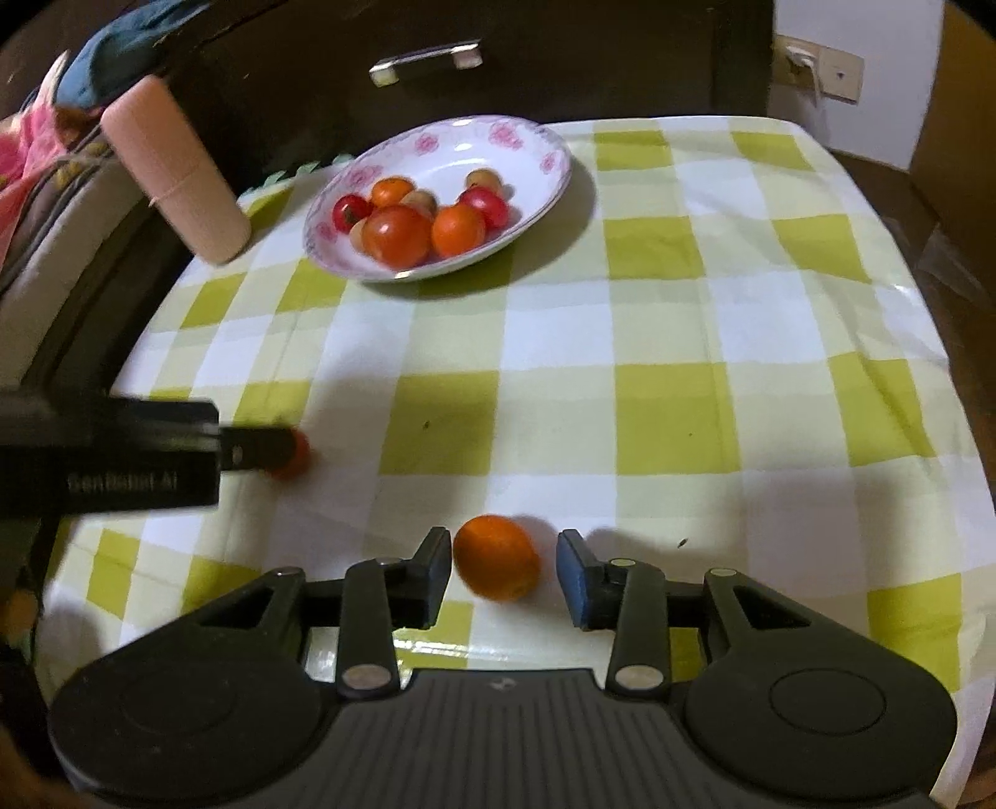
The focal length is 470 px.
**What's the depth of the metal handle in this frame in centimetres? Answer in JSON.**
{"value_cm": 27}

**How do the small red tomato at (350,209) and the cloth at (700,369) compare, which is closer to the camera? Answer in JSON.**
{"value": "cloth"}

